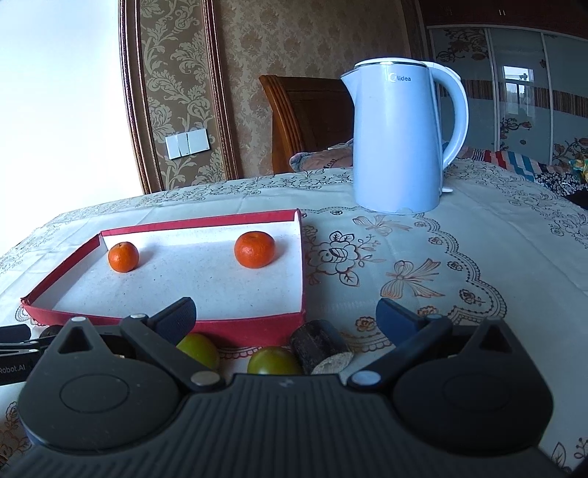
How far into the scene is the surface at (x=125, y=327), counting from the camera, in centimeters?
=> Maybe 7.4 centimeters.
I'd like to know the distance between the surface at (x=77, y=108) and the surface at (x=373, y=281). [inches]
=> I'd say 42.1 inches.
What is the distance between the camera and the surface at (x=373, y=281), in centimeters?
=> 24.8 centimeters.
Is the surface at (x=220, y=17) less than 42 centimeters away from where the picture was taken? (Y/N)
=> N
